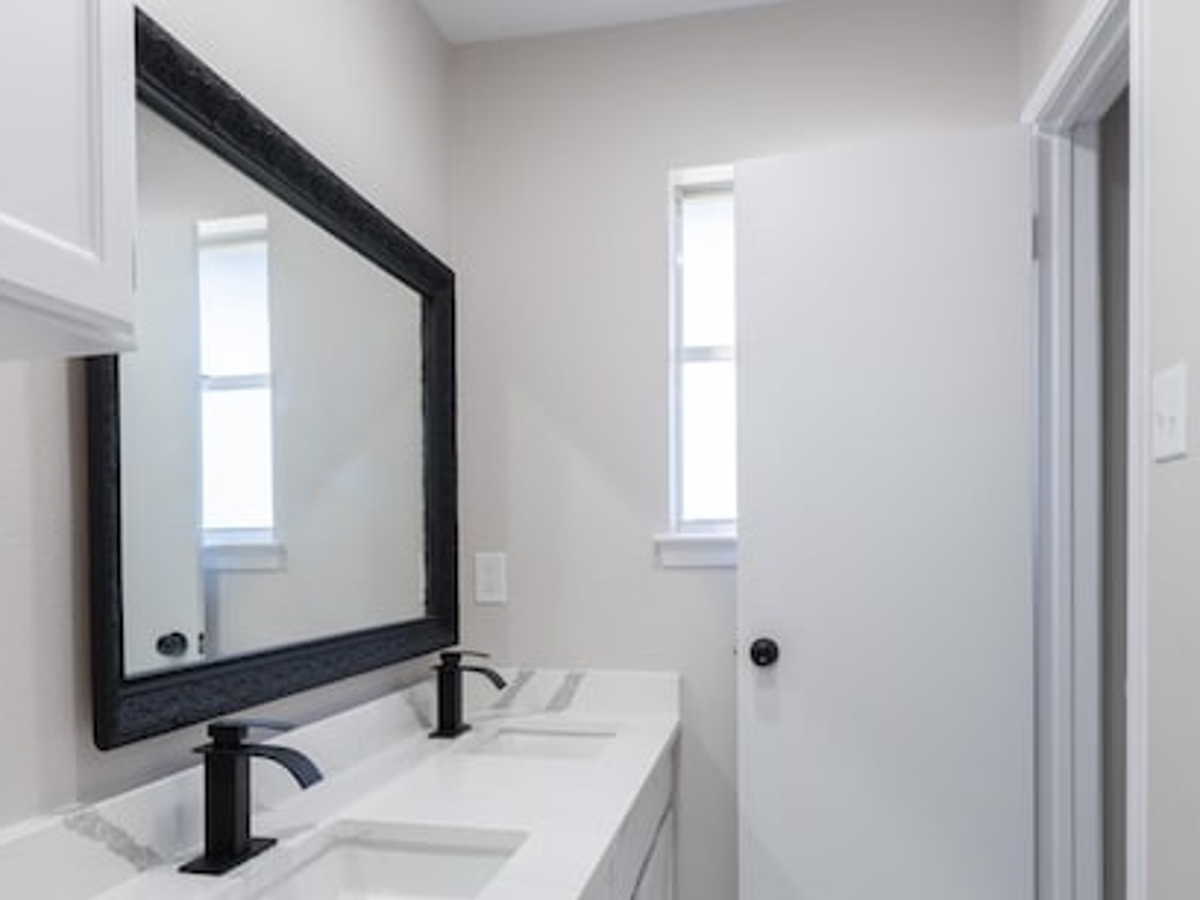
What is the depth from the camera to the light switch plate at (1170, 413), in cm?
141.0
